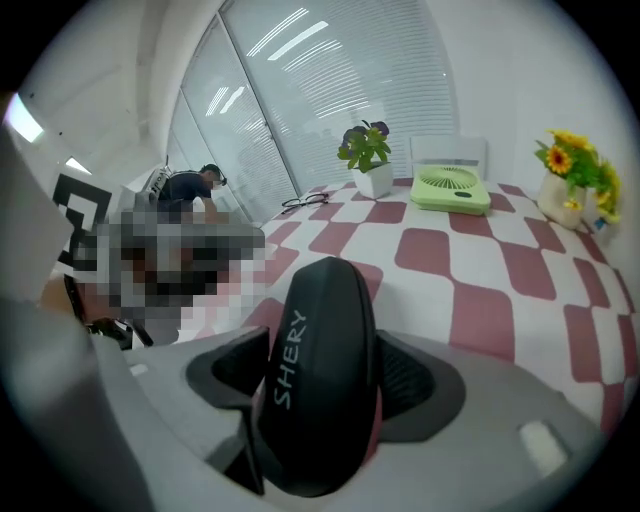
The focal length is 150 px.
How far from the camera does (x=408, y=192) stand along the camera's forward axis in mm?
279

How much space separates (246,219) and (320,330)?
220.5 cm

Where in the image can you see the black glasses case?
(323, 299)

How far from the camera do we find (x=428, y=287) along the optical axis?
0.416 feet

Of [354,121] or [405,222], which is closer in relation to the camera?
[405,222]

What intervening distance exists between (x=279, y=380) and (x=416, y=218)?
25.6cm

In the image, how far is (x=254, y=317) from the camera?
0.168m

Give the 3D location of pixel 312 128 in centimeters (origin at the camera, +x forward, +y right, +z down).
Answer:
(73.5, -5.4, -74.5)

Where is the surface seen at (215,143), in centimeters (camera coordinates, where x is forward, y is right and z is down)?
(118.4, -112.2, -118.2)

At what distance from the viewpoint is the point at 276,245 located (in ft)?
0.930

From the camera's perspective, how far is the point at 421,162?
1.780 feet

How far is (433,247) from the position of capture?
0.519ft

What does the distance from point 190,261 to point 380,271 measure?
0.183 meters

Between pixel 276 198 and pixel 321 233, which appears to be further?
pixel 276 198

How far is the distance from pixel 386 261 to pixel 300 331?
0.417ft

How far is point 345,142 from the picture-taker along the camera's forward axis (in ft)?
0.890

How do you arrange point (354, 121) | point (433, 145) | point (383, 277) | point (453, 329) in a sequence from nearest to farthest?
1. point (453, 329)
2. point (383, 277)
3. point (433, 145)
4. point (354, 121)

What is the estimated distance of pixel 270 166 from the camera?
1091 millimetres
